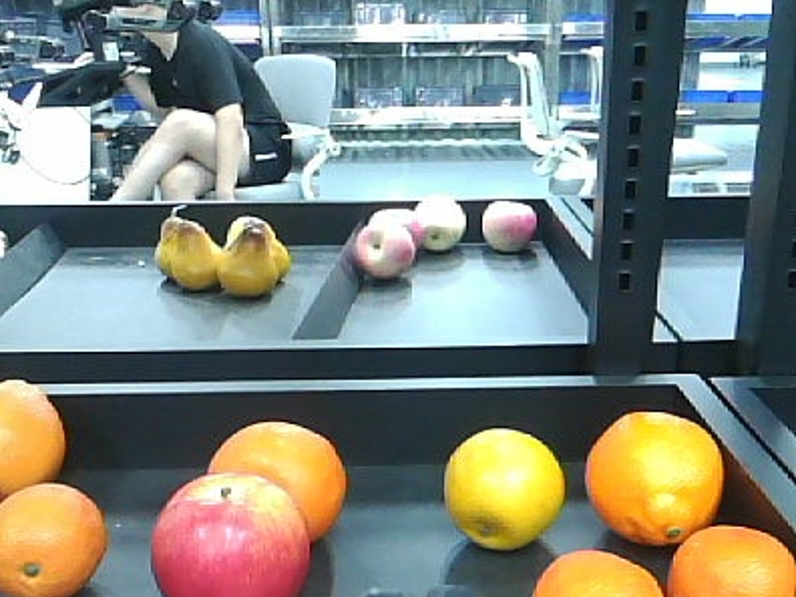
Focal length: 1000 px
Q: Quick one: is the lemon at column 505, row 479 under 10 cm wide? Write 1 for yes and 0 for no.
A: 1
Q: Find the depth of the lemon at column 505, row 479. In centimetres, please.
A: I'd say 66.7 cm.
